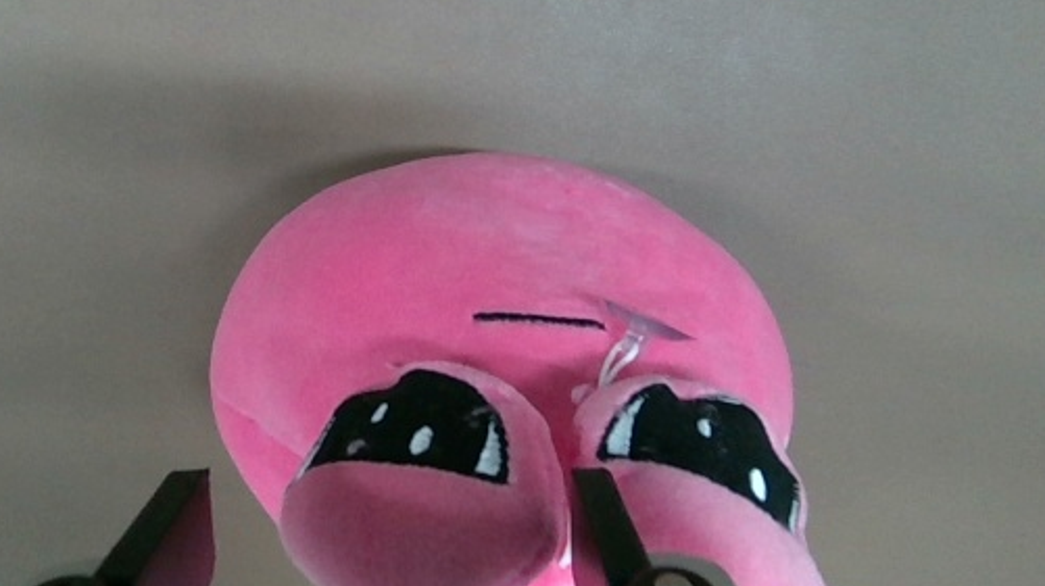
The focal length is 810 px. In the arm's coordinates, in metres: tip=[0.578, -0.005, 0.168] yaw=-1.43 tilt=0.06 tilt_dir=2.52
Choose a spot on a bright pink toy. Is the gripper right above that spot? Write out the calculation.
Bright pink toy: at (464, 328)
Going straight down, the gripper lands at: (389, 499)
Gap right in the picture ≈ 0.015 m
Gap up in the picture ≈ 0.020 m
Picture right, in the arm's axes = (cos(yaw), sin(yaw)) = (cos(-1.43), sin(-1.43)) = (0.140, -0.990)
Picture up, in the arm's axes = (-sin(yaw), cos(yaw)) = (0.990, 0.140)
Move = gap right × picture right + gap up × picture up = 0.015 × (0.140, -0.990) + 0.020 × (0.990, 0.140) = (0.022, -0.012) m
Target = tip + move = (0.578, -0.005) + (0.022, -0.012) = (0.600, -0.017) m
Length of the move = √(0.022² + (-0.012)²) = 0.025 m
Lined up (within 0.02 m)? 0.025 ≥ 0.02, so no
